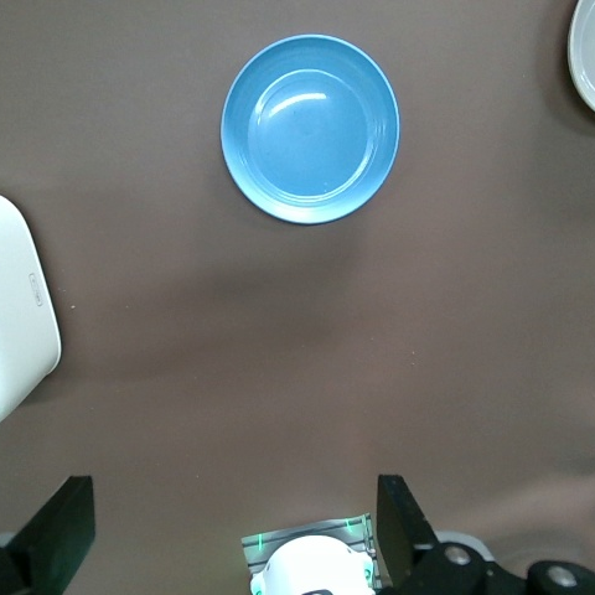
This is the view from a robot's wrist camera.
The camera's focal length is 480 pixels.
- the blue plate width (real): 19.6 cm
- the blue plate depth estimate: 54.6 cm
